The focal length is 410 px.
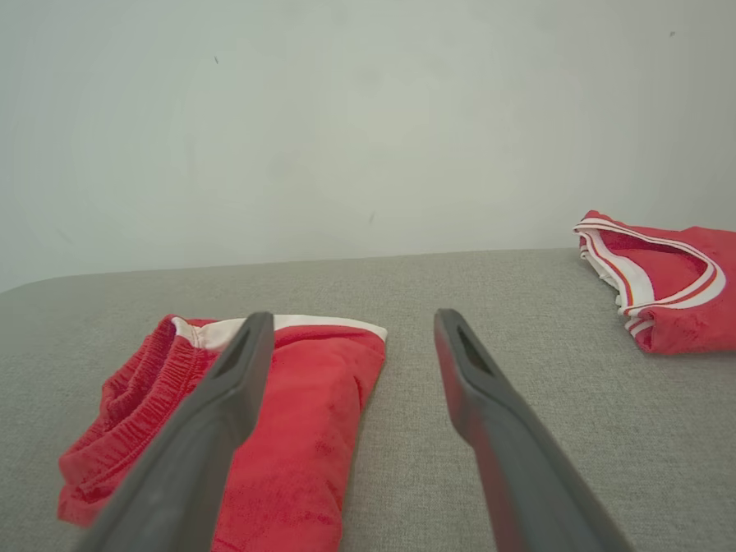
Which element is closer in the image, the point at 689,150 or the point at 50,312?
the point at 50,312

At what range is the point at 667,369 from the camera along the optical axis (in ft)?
0.793

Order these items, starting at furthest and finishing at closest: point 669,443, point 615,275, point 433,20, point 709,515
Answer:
point 433,20 → point 615,275 → point 669,443 → point 709,515

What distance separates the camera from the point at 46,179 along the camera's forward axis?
2.286 feet

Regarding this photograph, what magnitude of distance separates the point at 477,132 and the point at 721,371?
0.410 meters

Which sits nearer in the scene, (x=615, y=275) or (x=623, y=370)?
(x=623, y=370)

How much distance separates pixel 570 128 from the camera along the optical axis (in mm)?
530

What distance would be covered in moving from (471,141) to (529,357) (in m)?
0.377

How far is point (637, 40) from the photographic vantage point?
482 mm

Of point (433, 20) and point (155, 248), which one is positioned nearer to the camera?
point (433, 20)

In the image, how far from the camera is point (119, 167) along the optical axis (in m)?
0.663

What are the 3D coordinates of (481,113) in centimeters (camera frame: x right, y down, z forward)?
(14.9, -21.2, 54.2)

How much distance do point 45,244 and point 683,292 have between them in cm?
96.0

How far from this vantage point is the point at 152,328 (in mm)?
361

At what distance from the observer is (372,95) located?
0.556m

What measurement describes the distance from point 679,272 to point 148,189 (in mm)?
716

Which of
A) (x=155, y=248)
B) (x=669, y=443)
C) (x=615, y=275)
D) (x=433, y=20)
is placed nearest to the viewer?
(x=669, y=443)

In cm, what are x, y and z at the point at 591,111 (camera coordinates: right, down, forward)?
(28.2, -20.8, 51.8)

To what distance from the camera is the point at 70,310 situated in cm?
43.4

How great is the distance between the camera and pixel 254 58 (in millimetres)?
565

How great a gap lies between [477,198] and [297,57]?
310 millimetres

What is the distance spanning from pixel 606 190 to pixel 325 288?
1.369 feet

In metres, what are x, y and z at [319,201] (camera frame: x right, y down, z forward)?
(-0.074, -0.114, 0.627)
